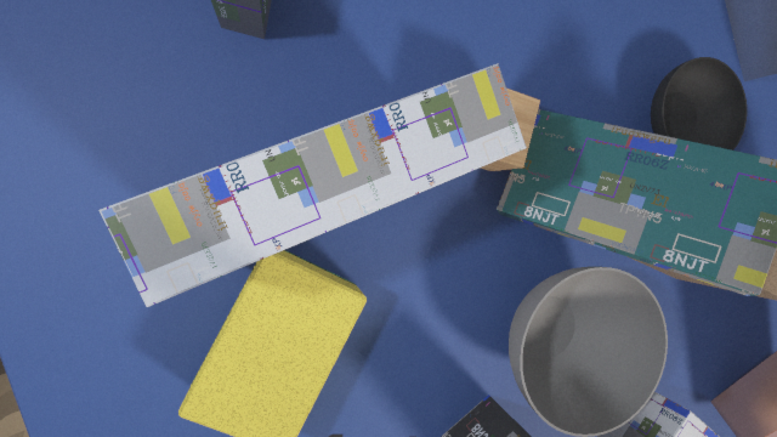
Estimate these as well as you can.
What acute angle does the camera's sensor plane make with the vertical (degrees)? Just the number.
76
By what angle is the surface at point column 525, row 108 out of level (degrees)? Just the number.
0
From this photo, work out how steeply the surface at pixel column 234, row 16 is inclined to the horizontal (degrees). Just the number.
90
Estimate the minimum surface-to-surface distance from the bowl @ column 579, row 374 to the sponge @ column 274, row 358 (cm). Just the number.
10.3
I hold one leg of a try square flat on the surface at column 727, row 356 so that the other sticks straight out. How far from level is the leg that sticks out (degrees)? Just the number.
90
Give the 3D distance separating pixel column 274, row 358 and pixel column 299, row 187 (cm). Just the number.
13.7
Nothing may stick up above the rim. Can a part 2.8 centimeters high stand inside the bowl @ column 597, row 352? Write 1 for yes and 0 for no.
1
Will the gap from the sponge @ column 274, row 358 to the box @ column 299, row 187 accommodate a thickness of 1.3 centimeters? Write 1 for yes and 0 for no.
0
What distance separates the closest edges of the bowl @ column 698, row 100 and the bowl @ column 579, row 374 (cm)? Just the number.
11.4
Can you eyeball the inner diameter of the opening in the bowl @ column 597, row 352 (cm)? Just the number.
11.3
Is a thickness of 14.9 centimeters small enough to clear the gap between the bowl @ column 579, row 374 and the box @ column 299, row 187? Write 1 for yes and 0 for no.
0
